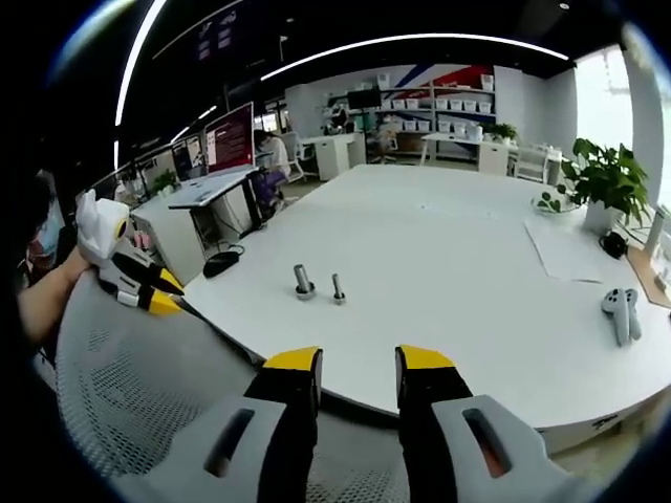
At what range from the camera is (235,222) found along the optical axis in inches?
85.08

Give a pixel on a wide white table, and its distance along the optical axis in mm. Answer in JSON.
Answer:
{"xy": [461, 262], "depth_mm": 418}

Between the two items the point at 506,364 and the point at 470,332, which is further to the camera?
the point at 470,332

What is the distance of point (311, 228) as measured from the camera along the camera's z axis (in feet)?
2.108

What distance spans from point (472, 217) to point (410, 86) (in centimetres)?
534.3

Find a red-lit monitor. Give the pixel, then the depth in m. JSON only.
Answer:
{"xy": [233, 136], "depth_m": 0.674}

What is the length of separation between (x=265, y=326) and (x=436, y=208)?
58.6 cm

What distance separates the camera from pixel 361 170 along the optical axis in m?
1.164

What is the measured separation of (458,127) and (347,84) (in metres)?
2.998

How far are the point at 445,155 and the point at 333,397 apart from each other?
17.954 feet

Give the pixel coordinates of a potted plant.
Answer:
[603,189]

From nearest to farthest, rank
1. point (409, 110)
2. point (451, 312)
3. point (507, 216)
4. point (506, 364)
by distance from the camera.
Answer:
point (506, 364), point (451, 312), point (507, 216), point (409, 110)

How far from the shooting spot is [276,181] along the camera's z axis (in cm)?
252.6

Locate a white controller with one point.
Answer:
(621, 314)

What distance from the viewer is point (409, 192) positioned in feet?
2.609

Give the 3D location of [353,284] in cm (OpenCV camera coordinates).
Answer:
(1.1, 6.3, 41.4)

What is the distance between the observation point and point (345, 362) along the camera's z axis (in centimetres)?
27.8

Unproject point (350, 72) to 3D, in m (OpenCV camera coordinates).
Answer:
(0.072, -4.619, 4.345)

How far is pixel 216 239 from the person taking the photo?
233.0 cm

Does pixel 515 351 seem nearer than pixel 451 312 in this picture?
Yes

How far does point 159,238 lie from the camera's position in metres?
1.489
